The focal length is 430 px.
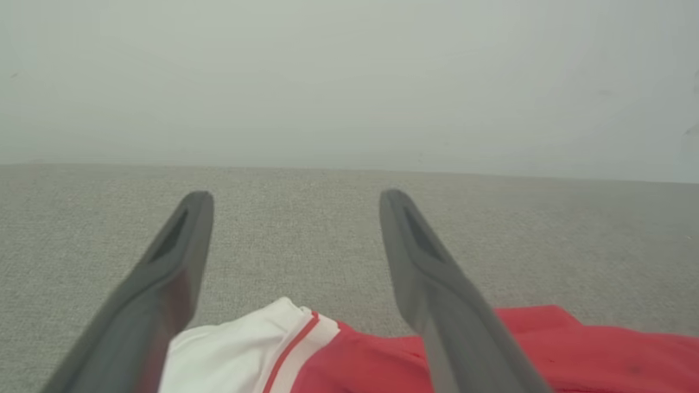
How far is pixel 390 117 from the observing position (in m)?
0.630

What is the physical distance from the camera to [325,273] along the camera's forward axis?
1.051 feet

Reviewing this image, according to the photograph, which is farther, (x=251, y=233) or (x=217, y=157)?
(x=217, y=157)

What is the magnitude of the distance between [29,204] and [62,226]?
0.059m

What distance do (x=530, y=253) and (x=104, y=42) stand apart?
54.5 centimetres

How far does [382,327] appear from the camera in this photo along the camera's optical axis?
28.5 cm

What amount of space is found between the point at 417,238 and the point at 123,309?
0.057 m

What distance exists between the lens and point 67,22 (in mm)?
483

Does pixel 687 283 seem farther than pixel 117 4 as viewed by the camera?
No

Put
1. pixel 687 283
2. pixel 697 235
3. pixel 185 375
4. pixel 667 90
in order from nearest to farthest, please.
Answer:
pixel 185 375, pixel 687 283, pixel 697 235, pixel 667 90

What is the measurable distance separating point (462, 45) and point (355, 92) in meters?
0.162

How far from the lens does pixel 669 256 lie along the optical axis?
40.5cm

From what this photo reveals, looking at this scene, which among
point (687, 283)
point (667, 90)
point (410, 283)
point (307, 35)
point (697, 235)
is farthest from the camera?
point (667, 90)

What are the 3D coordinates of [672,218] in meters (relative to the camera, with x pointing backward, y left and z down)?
(-0.475, -0.346, 0.023)

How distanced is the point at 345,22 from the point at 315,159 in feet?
0.666

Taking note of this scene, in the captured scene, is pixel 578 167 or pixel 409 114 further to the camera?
pixel 578 167

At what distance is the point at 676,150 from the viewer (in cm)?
76.1

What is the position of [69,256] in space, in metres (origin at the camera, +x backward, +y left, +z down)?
(-0.299, 0.209, 0.046)

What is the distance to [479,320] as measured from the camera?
0.071 metres

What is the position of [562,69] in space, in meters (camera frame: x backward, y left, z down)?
(-0.640, -0.314, -0.189)

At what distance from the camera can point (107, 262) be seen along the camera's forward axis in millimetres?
299

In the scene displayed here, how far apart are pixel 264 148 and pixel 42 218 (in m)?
0.328

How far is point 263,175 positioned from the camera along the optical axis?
1.495 ft
